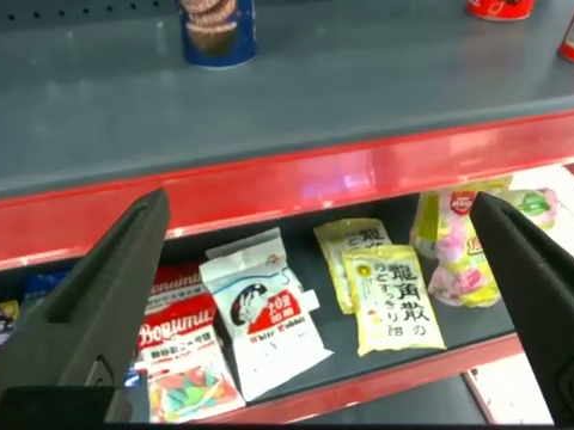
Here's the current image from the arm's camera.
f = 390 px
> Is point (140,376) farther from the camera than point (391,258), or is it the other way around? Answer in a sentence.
Point (391,258) is the farther one.
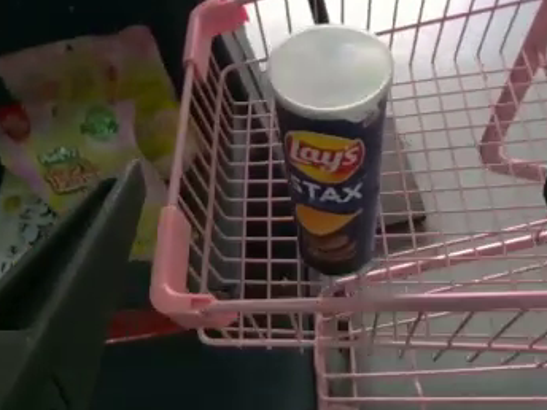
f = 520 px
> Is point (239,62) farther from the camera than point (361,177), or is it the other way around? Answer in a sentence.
Point (239,62) is the farther one.
